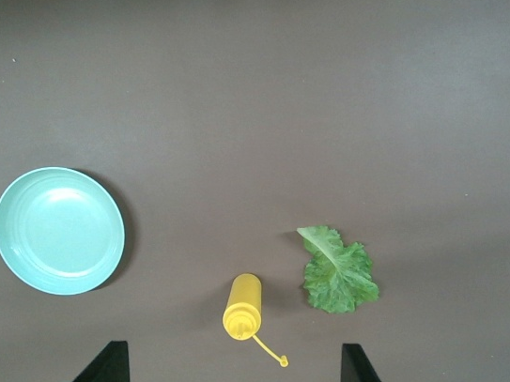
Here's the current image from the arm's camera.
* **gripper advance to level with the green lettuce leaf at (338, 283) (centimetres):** 39.8
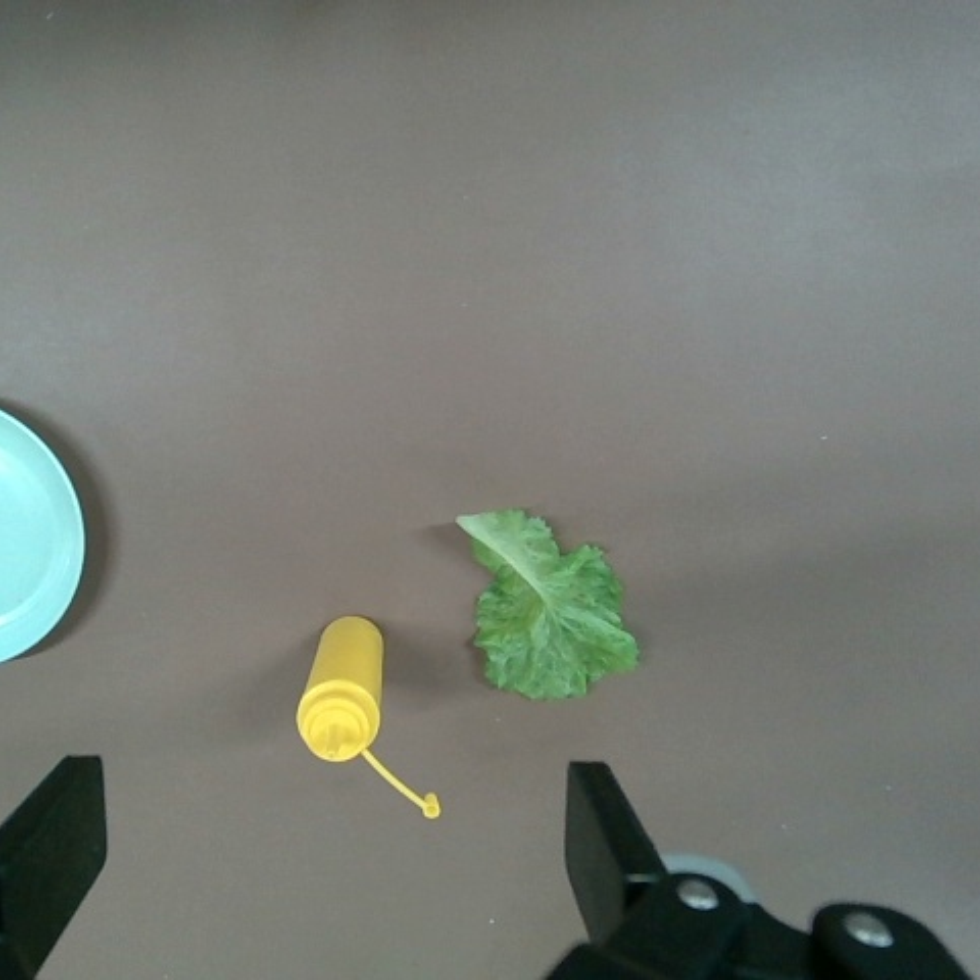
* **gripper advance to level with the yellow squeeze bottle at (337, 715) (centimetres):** 26.8
